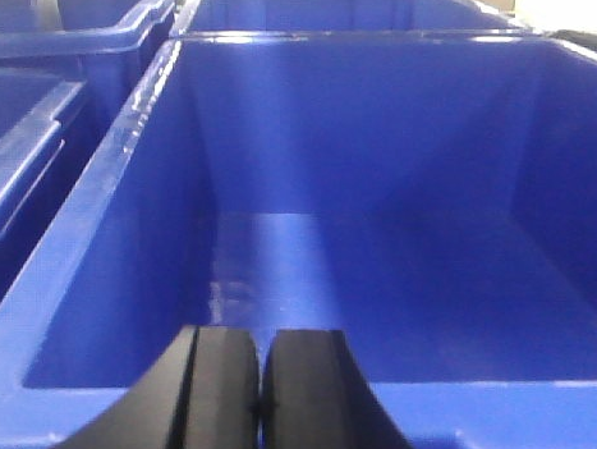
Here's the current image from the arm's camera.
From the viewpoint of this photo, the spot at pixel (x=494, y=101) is 0.586 meters away.
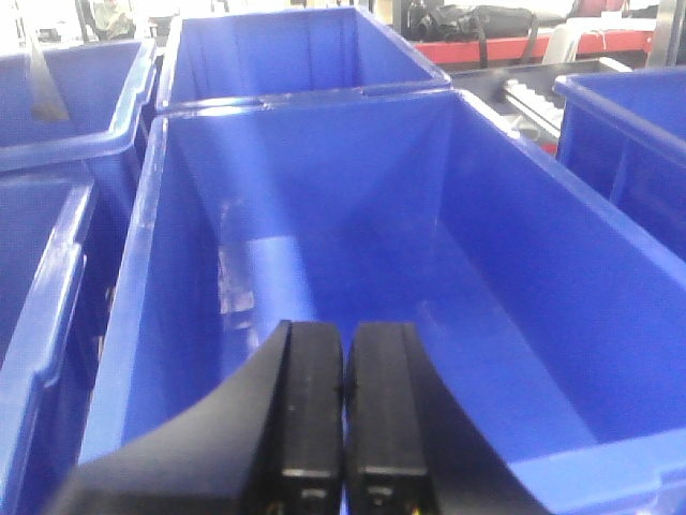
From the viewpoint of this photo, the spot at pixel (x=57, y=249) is 0.370 meters away.
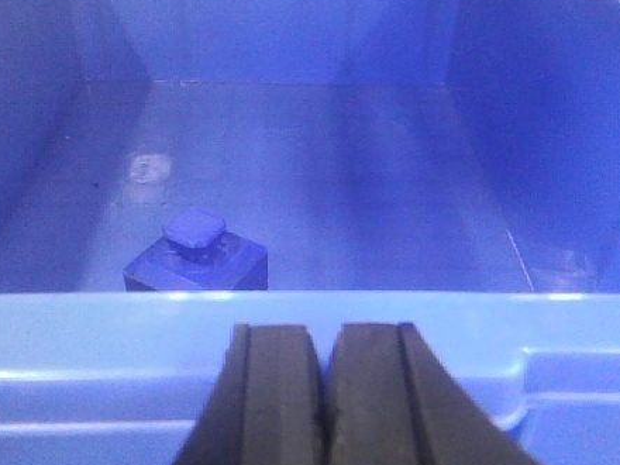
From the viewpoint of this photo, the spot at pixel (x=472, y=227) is 0.438 meters away.
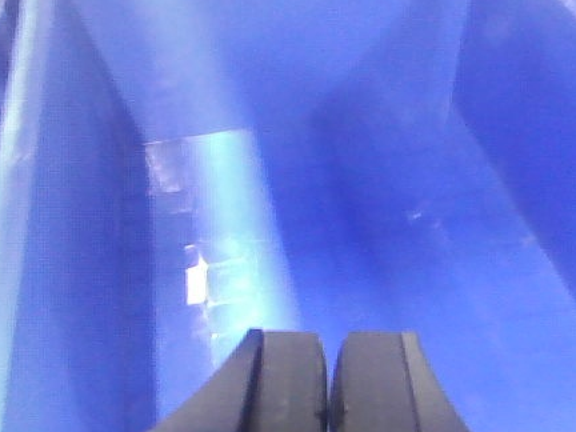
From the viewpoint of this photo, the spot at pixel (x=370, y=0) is 0.531 meters away.
